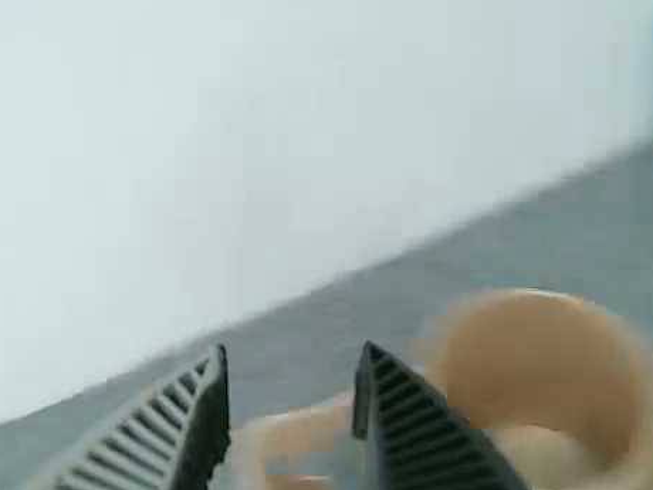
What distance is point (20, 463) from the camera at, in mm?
385 mm
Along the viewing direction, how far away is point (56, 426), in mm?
402 mm
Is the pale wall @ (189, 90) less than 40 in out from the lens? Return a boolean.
true
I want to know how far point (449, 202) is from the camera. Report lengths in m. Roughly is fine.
0.53 m
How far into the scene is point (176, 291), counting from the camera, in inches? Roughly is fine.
19 in
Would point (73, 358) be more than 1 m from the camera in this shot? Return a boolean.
false
